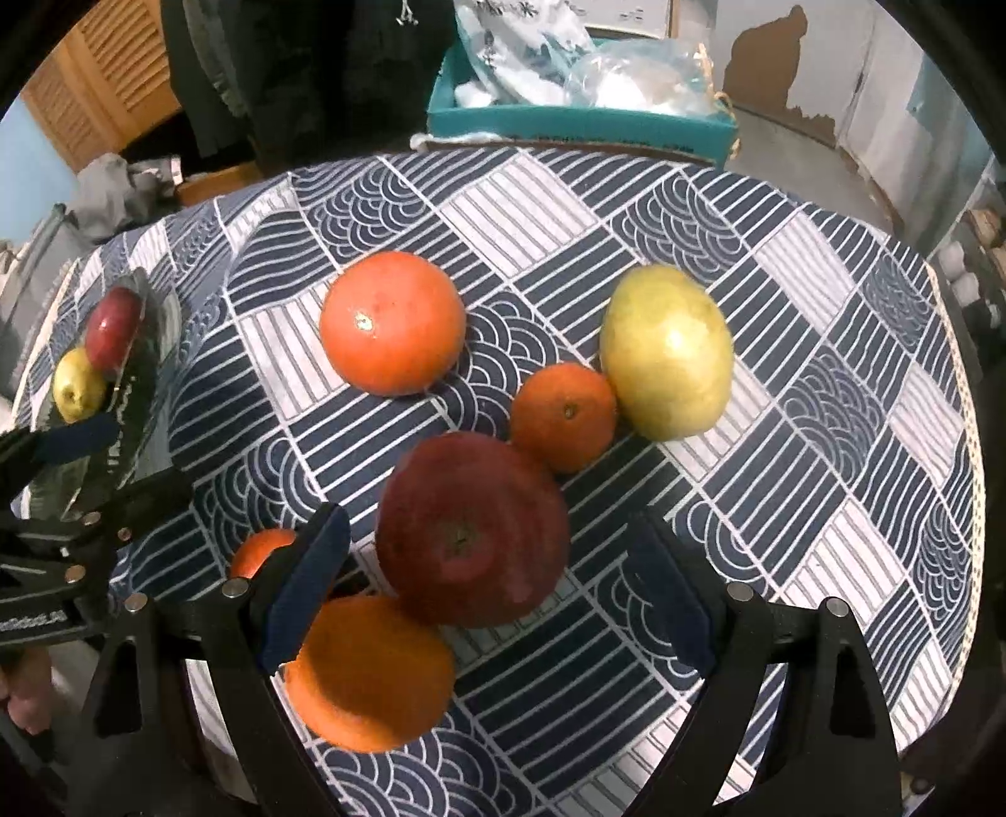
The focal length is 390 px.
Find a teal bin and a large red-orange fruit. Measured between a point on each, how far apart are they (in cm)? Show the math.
Teal bin: at (703, 140), depth ≈ 30.3 cm
Large red-orange fruit: at (473, 520), depth ≈ 11.1 cm
Offset in the image plane ≈ 40.9 cm
Depth offset = 30.3 - 11.1 = 19.2 cm
Straight-line distance = sqrt(offset in the image plane^2 + depth offset^2) = sqrt(40.9^2 + 19.2^2) = 45.2 cm
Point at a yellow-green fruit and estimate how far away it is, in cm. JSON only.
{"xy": [665, 335], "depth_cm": 13.3}
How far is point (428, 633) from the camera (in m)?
0.115
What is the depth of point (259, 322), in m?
0.197
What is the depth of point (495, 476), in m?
0.118
